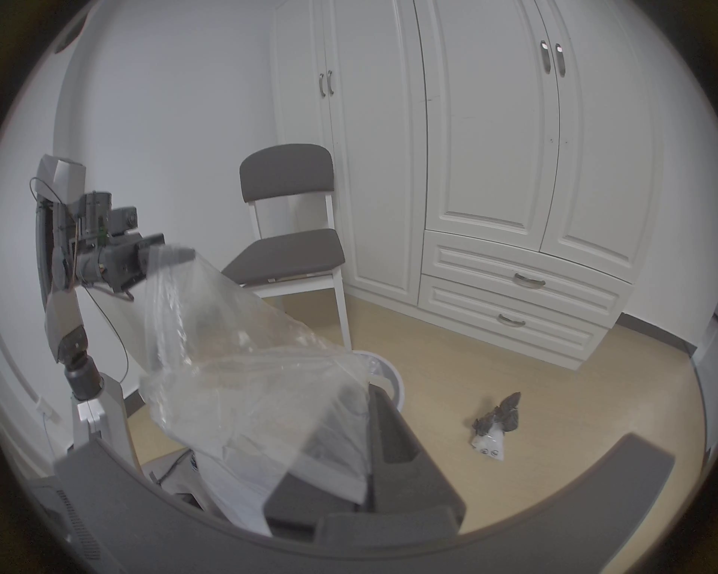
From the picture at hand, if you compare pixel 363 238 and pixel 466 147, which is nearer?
pixel 466 147

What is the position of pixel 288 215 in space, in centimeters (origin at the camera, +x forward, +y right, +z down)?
(112.2, -43.9, -45.2)

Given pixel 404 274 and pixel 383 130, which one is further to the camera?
pixel 404 274

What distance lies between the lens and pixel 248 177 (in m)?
0.649

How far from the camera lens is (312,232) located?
767 millimetres

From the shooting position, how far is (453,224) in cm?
60.6

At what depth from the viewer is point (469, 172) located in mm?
495

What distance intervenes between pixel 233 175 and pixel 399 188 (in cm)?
87.5

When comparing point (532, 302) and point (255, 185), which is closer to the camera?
point (532, 302)

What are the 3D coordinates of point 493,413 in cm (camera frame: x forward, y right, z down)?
(41.0, 37.0, 34.5)

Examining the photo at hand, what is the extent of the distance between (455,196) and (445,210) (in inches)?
2.28

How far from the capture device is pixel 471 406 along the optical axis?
531 millimetres

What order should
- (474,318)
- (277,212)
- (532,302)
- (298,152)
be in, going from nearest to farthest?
(532,302) → (298,152) → (474,318) → (277,212)

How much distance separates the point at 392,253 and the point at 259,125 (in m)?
0.987

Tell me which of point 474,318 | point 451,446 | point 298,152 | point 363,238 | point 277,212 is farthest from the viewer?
point 277,212

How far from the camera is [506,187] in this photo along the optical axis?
0.450 metres

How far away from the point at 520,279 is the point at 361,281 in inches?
28.13

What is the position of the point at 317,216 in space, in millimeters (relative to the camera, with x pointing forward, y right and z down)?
(959, -214, -369)

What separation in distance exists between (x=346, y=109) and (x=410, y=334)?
38.43 inches

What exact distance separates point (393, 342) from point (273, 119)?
4.322 ft

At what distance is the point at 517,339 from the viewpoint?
2.108ft

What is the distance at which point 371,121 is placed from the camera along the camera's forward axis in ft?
1.859

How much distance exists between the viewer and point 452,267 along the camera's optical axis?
26.80 inches
